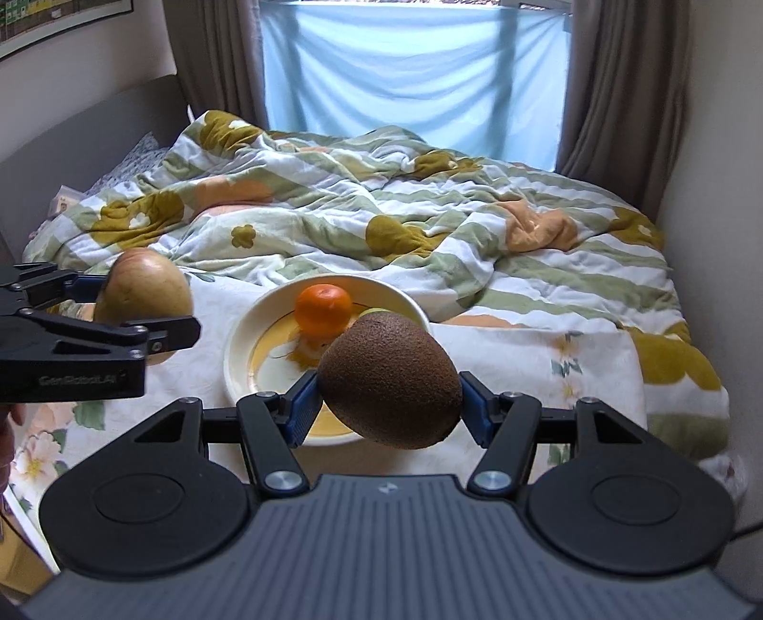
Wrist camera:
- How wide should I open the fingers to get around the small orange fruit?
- around 5.6cm
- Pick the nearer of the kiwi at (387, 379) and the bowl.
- the kiwi
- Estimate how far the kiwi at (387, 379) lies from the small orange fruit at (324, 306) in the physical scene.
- around 22.7cm
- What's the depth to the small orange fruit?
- around 32.8cm
